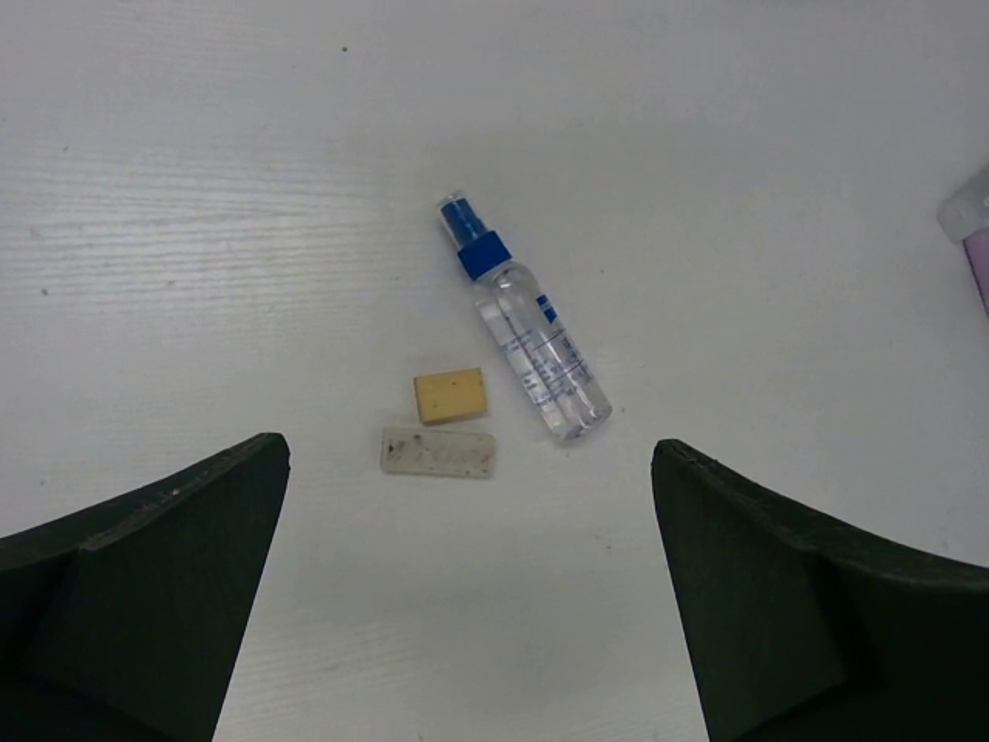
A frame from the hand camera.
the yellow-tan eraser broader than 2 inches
no
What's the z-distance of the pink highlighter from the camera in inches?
15.0 inches
